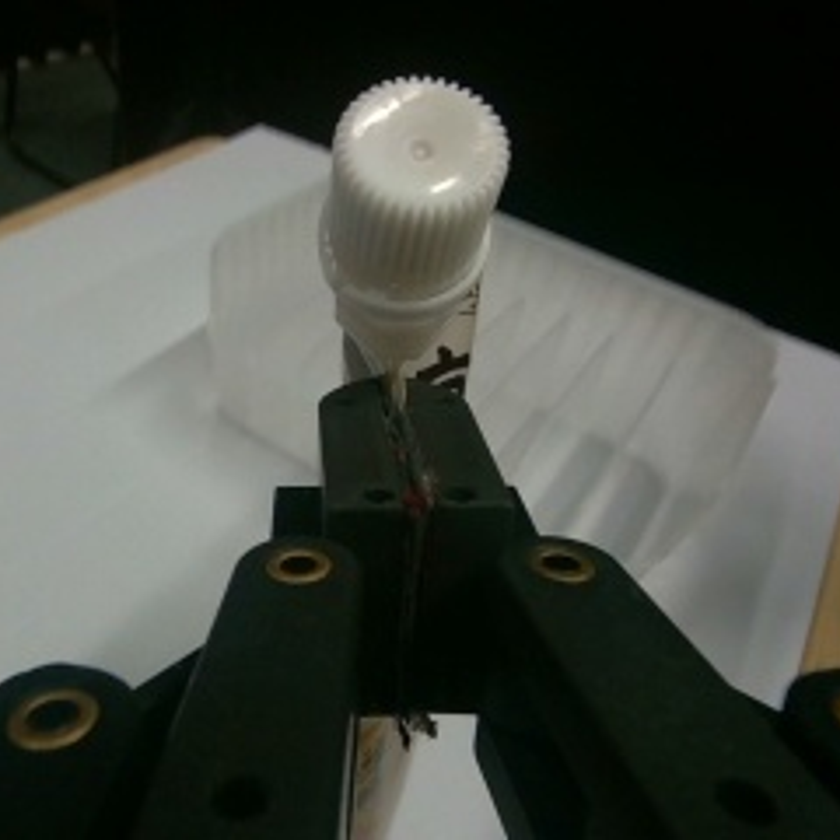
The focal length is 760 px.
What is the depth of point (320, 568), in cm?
7.1
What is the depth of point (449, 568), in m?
0.078
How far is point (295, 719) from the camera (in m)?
0.053
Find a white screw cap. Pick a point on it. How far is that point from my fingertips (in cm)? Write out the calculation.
Where the fingertips would meet: at (380, 470), depth ≈ 11.4 cm
White screw cap: at (414, 190), depth ≈ 7.8 cm
Ahead = object depth - fingertip depth = 7.8 - 11.4 = -3.6 cm
Right of the fingertips ≈ 0.1 cm
Down from the fingertips ≈ -3.1 cm
Total distance = √(ahead² + right² + down²) = √((-3.6)² + 0.1² + (-3.1)²) = 4.8 cm
